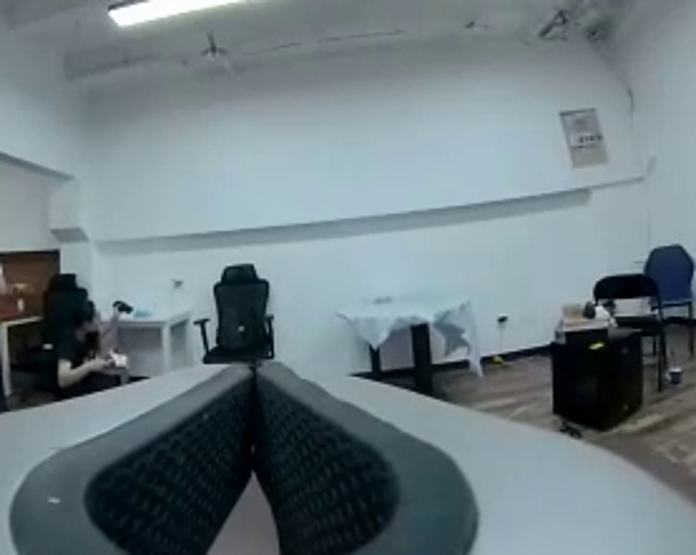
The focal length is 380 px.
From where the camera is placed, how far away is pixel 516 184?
3854 millimetres

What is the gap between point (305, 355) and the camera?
3880mm

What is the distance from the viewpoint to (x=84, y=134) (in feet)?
11.632

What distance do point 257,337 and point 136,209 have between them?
1.938 m

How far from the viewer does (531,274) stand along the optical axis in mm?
3939

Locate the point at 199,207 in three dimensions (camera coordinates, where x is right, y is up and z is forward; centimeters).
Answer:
(-153.7, 70.3, 375.3)

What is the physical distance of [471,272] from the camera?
3.920m

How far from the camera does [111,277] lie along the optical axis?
380.7cm

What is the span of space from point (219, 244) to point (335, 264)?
1.208m

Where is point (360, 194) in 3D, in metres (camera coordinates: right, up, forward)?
(0.141, 0.813, 3.807)

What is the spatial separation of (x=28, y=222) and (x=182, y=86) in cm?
270.6

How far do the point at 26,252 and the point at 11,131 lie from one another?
1976 millimetres

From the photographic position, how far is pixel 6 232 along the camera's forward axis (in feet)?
12.304

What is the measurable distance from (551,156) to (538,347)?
192.7 cm

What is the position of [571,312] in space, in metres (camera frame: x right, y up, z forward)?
(1.452, -0.272, 2.501)

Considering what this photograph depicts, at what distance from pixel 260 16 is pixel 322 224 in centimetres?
222.4

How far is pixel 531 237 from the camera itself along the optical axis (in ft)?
12.874

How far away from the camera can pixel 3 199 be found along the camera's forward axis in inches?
146.53
